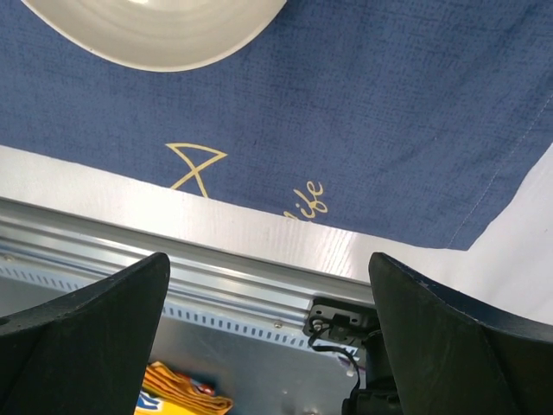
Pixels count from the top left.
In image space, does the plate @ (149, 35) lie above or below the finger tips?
above

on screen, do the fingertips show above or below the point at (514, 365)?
above

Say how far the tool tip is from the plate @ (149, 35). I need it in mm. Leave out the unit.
162

